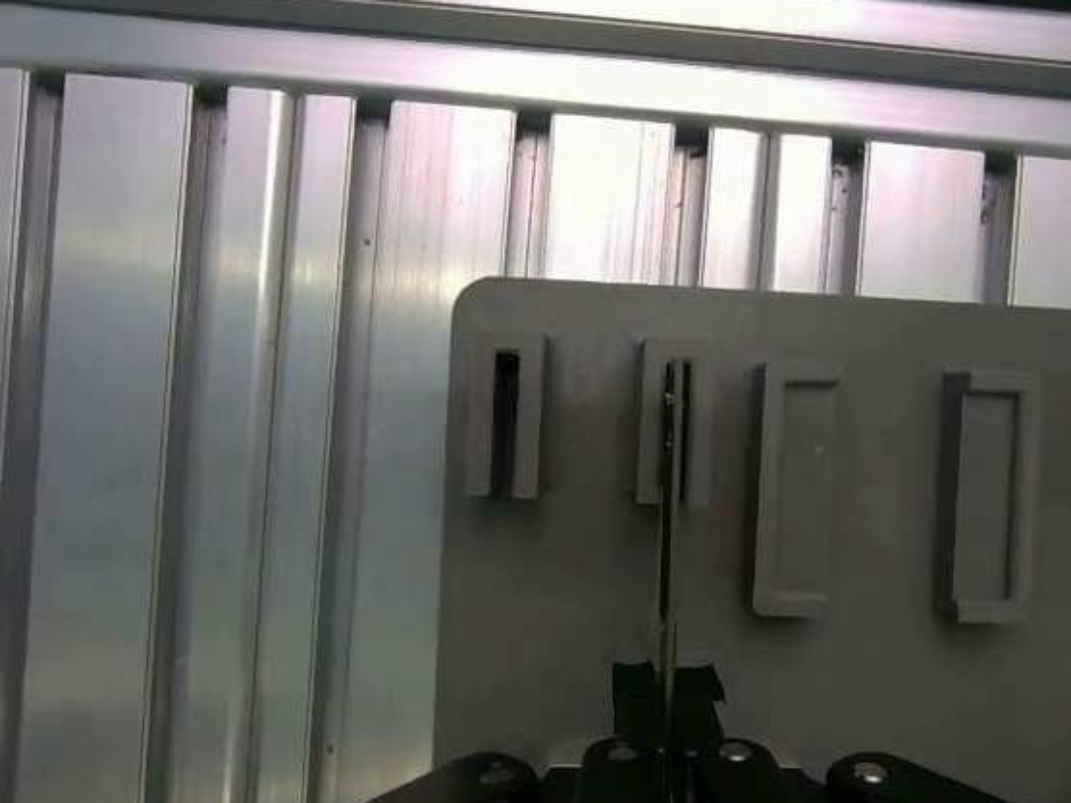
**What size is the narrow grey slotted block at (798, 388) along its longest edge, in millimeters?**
Looks like 57 mm.

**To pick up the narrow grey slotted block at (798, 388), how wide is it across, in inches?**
Looks like 0.7 in.

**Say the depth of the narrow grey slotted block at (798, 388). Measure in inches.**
Its depth is about 6.9 in.

